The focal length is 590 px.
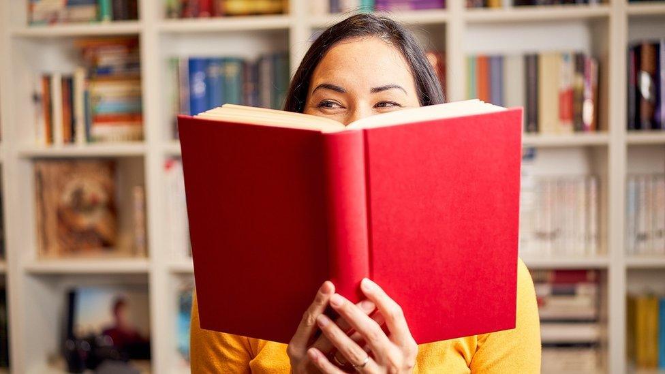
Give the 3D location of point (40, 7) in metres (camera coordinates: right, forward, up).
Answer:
(-1.00, 2.03, 0.62)

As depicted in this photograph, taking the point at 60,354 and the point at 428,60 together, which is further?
the point at 60,354

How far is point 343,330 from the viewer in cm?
77

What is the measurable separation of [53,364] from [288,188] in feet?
5.91

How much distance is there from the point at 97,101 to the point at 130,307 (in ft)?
2.55

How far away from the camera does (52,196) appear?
82.3 inches

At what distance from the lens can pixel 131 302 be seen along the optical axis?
2.23m

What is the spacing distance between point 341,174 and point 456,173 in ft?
0.49

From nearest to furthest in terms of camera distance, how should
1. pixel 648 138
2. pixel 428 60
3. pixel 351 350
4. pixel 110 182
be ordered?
pixel 351 350, pixel 428 60, pixel 648 138, pixel 110 182

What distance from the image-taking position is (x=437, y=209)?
0.73m

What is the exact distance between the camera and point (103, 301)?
87.0 inches

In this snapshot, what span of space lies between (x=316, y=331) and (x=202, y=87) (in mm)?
1379

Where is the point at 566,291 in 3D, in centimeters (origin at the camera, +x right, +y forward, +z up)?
(78, 196, -35)

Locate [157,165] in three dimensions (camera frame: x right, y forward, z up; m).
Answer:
(-0.58, 1.94, 0.07)

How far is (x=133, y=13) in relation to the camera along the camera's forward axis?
199cm

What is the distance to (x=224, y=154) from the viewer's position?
741 mm

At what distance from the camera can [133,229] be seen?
2232mm

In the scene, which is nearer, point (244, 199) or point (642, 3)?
point (244, 199)

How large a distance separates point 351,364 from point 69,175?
1.66 meters

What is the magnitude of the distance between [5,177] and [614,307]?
2010 millimetres

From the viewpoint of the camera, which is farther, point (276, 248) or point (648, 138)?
point (648, 138)

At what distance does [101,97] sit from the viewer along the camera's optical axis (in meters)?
2.02

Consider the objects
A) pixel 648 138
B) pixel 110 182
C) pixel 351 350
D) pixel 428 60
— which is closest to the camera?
pixel 351 350
